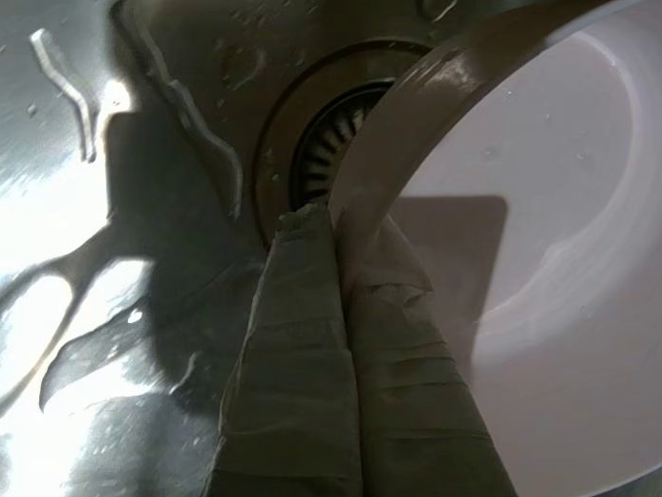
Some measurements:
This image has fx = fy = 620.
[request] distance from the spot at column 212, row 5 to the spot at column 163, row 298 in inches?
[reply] 4.7 inches or so.
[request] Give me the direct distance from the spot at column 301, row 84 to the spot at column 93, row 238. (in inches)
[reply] I'd say 4.1 inches.
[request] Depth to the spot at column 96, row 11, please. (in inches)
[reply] Looks like 8.9 inches.
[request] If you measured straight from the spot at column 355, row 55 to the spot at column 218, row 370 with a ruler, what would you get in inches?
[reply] roughly 5.7 inches
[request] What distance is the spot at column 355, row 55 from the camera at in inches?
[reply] Looks like 10.2 inches.
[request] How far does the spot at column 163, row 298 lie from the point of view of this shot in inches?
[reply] 9.9 inches.
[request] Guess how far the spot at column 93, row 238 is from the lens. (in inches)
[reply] The spot at column 93, row 238 sits about 9.4 inches away.
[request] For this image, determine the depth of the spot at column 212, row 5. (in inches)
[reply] Close to 9.4 inches.
